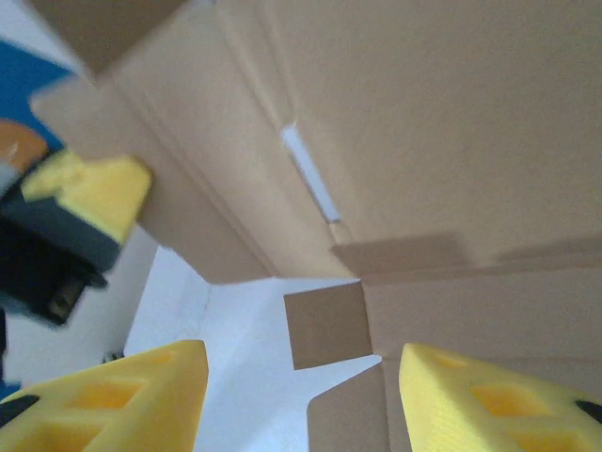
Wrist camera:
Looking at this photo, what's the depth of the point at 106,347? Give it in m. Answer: The camera is 0.729 meters from the point at 106,347.
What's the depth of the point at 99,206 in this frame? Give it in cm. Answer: 17.2 centimeters, roughly.
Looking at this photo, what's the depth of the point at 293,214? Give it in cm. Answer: 17.5 centimeters from the camera.
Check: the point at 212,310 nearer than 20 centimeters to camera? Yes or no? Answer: no
